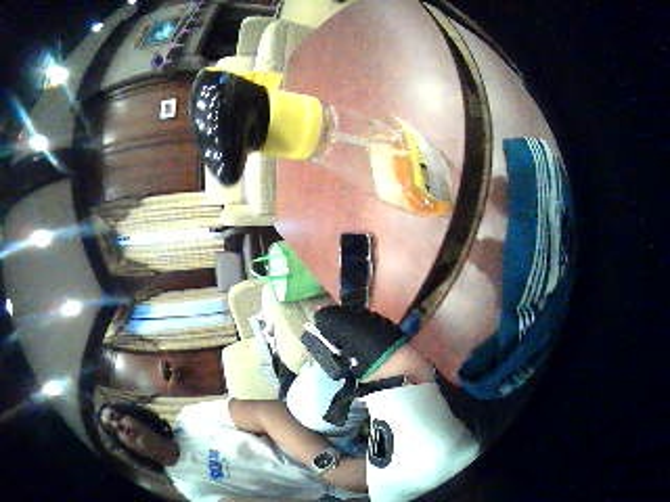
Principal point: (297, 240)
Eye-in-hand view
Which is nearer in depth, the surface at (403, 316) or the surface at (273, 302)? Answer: the surface at (403, 316)
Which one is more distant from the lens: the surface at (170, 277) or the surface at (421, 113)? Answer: the surface at (170, 277)
